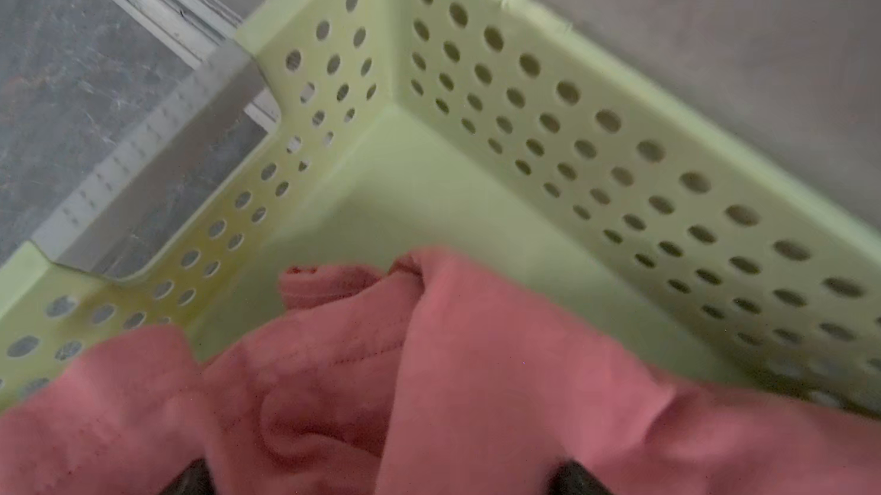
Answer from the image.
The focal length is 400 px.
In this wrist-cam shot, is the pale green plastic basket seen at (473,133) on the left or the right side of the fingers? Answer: right
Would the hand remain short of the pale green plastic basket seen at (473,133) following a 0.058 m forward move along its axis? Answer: Yes.
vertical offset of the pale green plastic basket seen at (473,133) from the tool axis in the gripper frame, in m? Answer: up by 0.051
